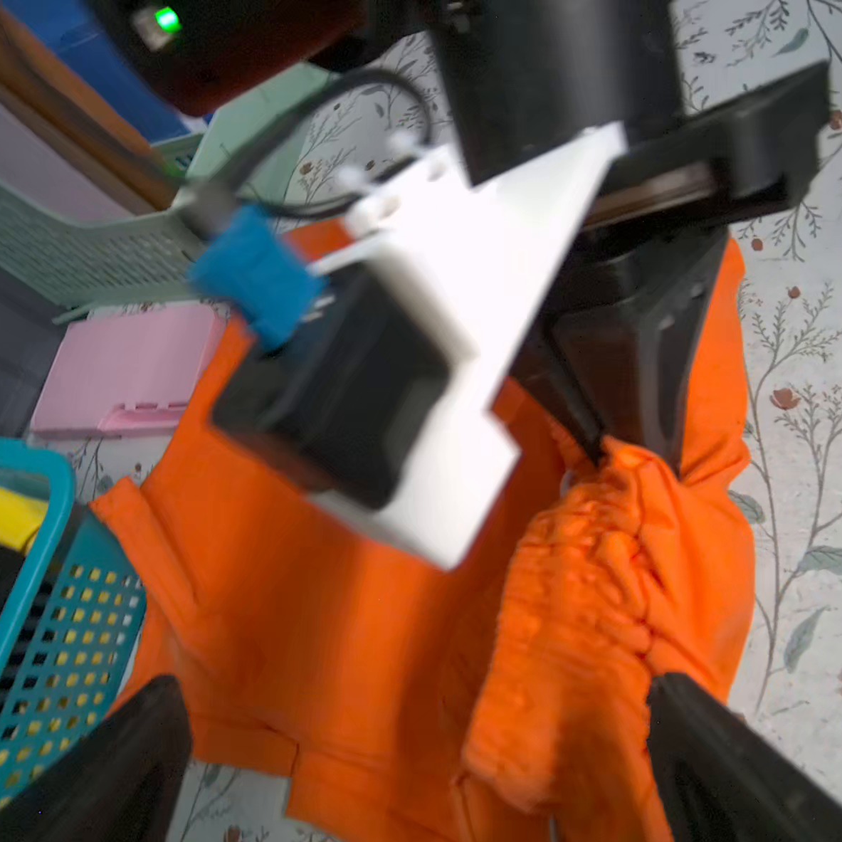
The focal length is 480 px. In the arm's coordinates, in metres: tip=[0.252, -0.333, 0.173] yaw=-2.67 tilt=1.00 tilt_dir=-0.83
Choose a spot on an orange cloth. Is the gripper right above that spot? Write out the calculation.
Orange cloth: pixel (324, 645)
Where the gripper would land: (470, 694)
Gap right in the image ~ -0.106 m
Gap up in the image ~ 0.021 m
Image right, in the arm's axes = (cos(yaw), sin(yaw)) = (cos(-2.67), sin(-2.67)) = (-0.891, -0.454)
Image up, in the arm's axes = (-sin(yaw), cos(yaw)) = (0.454, -0.891)
Move = gap right * image right + gap up * image up = -0.106 * (-0.891, -0.454) + 0.021 * (0.454, -0.891) = (0.104, 0.029) m
New position = tip + move = (0.252, -0.333) + (0.104, 0.029) = (0.356, -0.304) m
Length of the move = sqrt(0.104**2 + 0.029**2) = 0.108 m
Lined up (within 0.02 m)? 0.108 >= 0.02, so no
